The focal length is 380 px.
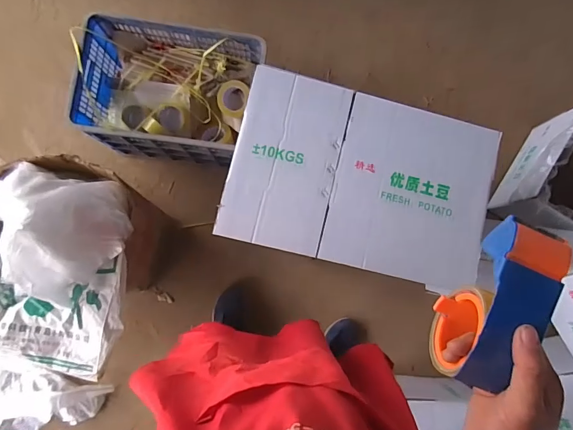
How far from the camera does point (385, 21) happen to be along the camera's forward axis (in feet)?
4.855

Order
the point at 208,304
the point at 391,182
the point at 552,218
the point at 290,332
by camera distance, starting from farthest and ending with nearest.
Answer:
the point at 208,304 > the point at 552,218 > the point at 391,182 > the point at 290,332

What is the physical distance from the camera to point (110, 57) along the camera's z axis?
1.289 m

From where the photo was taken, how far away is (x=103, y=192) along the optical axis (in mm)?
1082

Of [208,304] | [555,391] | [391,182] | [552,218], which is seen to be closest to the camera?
[555,391]

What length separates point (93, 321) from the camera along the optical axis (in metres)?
1.082

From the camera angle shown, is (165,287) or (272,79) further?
(165,287)

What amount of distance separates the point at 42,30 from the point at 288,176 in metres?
1.225

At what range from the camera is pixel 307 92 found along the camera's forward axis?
91.7cm

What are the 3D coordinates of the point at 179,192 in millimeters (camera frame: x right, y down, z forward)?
(-388, -83, 1448)

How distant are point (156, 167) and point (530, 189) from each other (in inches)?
49.46

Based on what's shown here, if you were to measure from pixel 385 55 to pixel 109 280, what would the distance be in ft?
4.076

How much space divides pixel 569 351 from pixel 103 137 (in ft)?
4.860

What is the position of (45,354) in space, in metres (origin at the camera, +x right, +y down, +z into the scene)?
(-0.641, 0.374, 1.092)

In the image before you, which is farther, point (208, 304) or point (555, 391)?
point (208, 304)

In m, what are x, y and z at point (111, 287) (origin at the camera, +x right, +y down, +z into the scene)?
(-0.473, 0.197, 1.097)

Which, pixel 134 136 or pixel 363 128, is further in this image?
pixel 134 136

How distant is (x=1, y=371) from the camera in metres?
1.324

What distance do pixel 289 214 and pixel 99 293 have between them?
58.5 cm

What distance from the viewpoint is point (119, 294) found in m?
1.092

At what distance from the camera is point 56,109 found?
147.8 cm

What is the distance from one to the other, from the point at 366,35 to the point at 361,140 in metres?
0.788

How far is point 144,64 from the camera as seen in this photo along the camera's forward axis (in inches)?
51.01
